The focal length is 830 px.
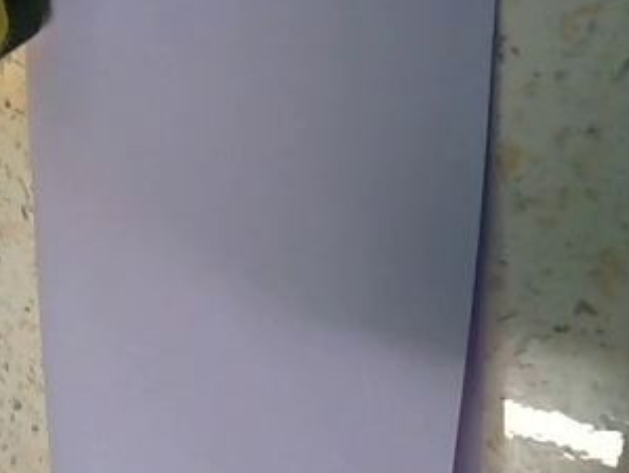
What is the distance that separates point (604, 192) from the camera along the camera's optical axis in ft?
0.306

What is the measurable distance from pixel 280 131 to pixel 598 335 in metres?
0.052

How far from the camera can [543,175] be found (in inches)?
3.83

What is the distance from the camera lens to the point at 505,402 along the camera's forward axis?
0.107m

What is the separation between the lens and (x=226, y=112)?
0.419 feet

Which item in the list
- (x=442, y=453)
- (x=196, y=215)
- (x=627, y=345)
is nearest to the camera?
(x=627, y=345)

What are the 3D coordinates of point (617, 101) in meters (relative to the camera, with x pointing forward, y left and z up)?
(0.090, -0.032, 0.014)

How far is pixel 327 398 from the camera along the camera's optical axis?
128 millimetres

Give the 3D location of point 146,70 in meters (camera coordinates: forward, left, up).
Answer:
(0.137, 0.028, 0.028)

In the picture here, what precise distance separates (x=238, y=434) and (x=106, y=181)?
2.06 inches

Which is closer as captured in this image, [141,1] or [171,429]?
[141,1]

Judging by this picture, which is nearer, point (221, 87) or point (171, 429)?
point (221, 87)

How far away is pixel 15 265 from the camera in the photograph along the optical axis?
0.592 ft

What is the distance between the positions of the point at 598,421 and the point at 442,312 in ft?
0.077

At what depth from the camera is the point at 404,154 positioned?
4.28 inches

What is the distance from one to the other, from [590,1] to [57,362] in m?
0.134

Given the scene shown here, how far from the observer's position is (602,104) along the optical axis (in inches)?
3.59
